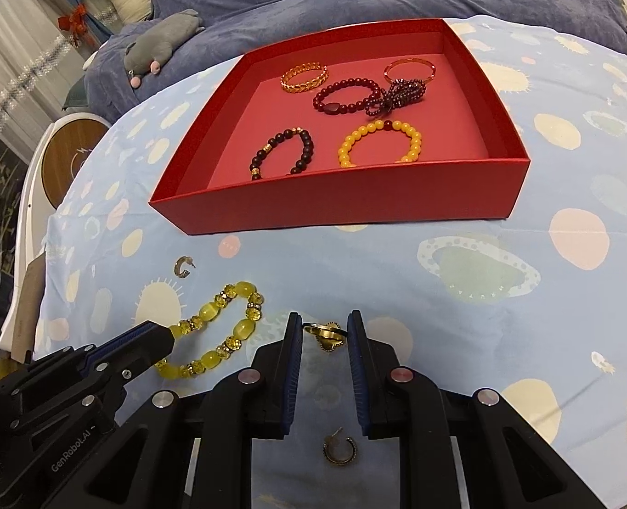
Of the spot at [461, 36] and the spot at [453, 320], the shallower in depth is the spot at [453, 320].
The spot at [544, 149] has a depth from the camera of 15.2 centimetres.
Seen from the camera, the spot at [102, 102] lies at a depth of 88.1 centimetres.
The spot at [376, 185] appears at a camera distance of 13.8 centimetres.
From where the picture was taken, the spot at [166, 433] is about 5.4 centimetres away.
